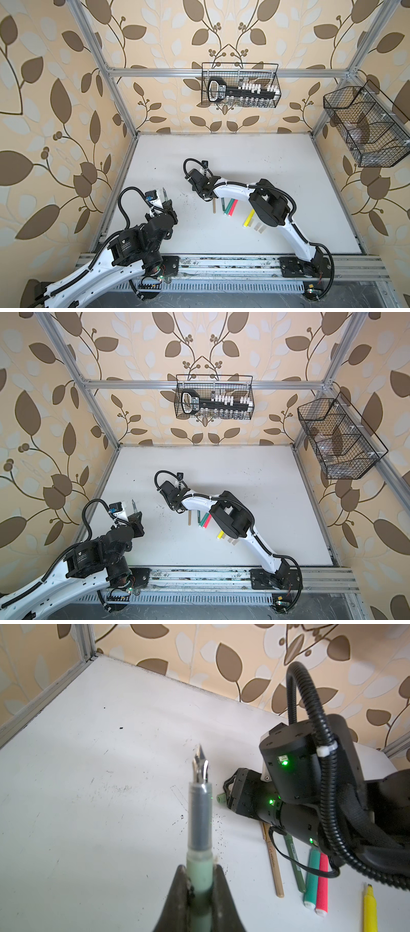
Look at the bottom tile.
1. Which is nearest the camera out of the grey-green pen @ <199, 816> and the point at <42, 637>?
The grey-green pen @ <199, 816>
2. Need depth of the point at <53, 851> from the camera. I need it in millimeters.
Around 218 millimeters
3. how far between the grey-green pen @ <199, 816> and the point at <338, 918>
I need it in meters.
Around 0.366 meters
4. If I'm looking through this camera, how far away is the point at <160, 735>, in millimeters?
Around 393 millimeters
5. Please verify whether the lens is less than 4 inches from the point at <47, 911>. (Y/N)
N
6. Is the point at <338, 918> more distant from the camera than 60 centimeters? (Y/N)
N
